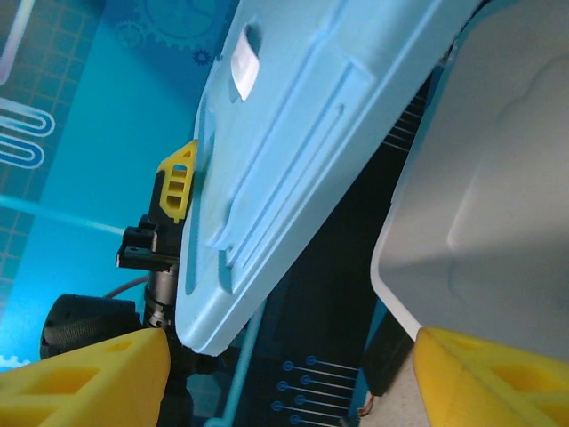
As far as I can tell, the spot at x=164, y=250 is 257 mm from the camera.
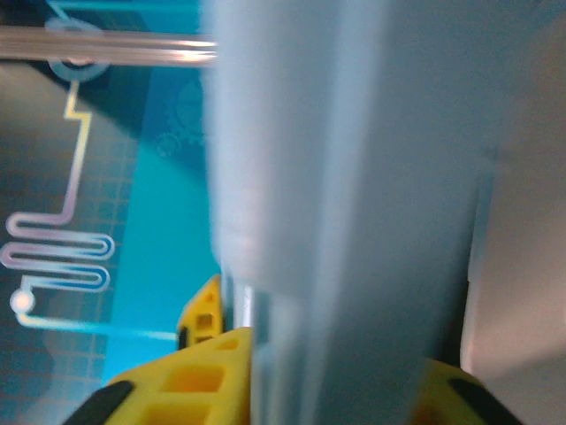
As far as I can tell, the spot at x=488, y=215 is 218 mm from the camera.
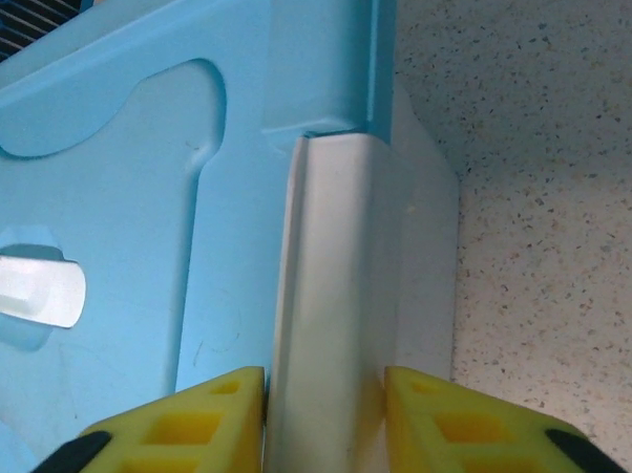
As far as I can tell, the spot at x=68, y=434 is 144 mm from the camera.
